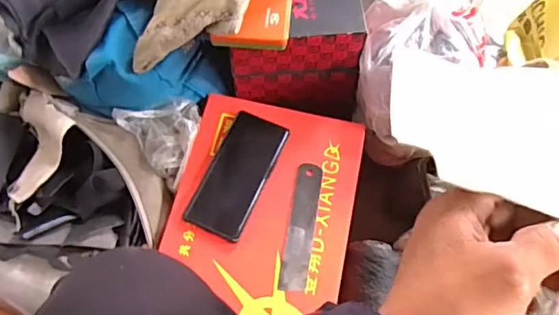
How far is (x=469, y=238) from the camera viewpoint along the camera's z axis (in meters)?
0.276

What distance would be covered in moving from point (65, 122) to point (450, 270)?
1.649 ft

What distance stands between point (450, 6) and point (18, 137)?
1.901 ft

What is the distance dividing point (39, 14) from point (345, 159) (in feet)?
1.378

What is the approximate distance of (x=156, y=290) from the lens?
0.311 m

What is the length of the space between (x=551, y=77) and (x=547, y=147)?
3.09 inches

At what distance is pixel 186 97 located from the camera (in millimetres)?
684

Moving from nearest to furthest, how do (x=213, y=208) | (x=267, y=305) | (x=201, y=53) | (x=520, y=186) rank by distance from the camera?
1. (x=520, y=186)
2. (x=267, y=305)
3. (x=201, y=53)
4. (x=213, y=208)

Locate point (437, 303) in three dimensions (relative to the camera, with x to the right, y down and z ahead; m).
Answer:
(0.078, 0.071, 0.259)

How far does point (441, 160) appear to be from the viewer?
0.297m

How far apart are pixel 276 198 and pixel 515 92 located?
0.346m

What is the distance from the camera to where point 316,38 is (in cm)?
62.1

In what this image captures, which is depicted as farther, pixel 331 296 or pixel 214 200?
pixel 214 200

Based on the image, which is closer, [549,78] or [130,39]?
[549,78]

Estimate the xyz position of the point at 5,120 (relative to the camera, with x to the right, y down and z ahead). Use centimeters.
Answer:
(-35.1, -4.7, 65.6)

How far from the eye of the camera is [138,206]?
628mm

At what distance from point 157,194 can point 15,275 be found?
0.179 meters

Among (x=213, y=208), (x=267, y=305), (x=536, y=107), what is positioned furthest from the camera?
(x=213, y=208)

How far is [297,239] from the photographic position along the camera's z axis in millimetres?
629

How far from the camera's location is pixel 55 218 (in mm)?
613

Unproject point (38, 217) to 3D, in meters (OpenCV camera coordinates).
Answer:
(-0.281, 0.069, 0.604)

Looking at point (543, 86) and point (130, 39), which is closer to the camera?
point (543, 86)

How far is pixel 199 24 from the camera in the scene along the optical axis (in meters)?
0.562
